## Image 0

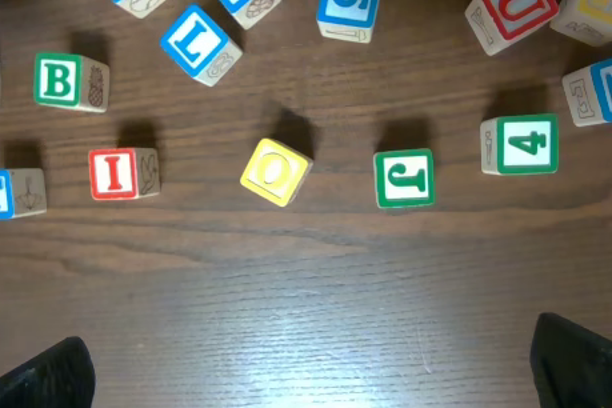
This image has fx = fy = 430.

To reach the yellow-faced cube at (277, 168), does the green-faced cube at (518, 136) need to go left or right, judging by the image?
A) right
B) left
B) left

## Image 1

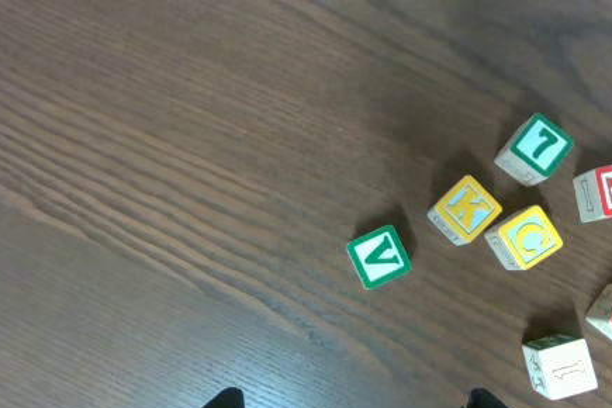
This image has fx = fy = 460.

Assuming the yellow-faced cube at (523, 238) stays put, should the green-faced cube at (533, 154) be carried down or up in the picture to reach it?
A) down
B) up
A) down

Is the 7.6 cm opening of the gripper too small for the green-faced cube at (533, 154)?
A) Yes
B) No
B) No

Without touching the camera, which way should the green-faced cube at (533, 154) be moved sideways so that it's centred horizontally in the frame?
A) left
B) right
A) left

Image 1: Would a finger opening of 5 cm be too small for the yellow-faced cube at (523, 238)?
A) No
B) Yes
A) No

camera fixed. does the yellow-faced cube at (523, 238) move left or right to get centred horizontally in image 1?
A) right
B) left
B) left

